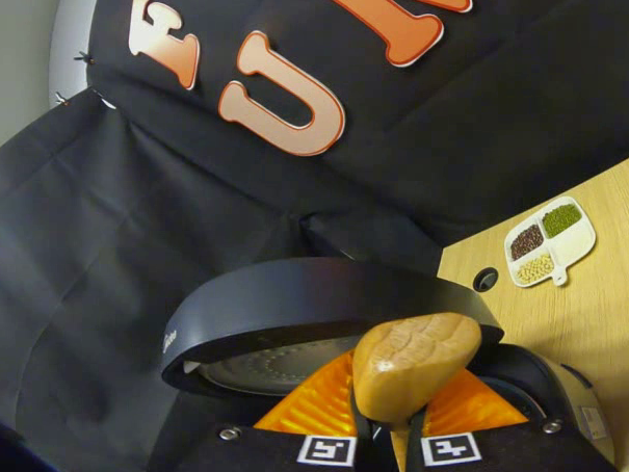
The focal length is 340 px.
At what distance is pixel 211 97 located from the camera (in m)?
0.79

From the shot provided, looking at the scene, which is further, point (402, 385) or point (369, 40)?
point (369, 40)

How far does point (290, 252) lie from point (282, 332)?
3.068ft

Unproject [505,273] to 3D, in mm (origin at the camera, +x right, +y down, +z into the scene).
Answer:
(360, 93, 563)

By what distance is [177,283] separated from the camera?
2.838 feet

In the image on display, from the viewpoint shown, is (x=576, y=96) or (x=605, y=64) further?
(x=576, y=96)

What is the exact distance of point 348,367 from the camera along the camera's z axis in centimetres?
12.2

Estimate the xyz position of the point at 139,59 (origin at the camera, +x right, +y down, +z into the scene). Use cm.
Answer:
(-56.4, -55.5, 77.1)

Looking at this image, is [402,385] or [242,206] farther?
[242,206]

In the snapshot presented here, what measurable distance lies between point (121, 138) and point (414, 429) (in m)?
1.34

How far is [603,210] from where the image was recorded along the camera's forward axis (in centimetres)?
40.6

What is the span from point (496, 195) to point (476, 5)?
480 mm

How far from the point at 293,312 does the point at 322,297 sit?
1.4 centimetres

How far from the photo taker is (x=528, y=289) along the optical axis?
48.2 centimetres

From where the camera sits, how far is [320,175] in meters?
0.94

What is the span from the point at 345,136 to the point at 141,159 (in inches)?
30.75

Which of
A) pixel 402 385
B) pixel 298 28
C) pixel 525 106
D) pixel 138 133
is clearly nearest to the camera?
pixel 402 385

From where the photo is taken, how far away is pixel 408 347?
0.290ft

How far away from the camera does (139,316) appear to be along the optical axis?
764 mm

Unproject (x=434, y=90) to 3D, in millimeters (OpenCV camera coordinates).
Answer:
(211, -300, 527)

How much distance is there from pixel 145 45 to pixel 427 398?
1050 millimetres

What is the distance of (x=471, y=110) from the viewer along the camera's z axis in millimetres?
525

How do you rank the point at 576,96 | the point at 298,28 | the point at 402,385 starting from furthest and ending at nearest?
the point at 298,28 > the point at 576,96 > the point at 402,385
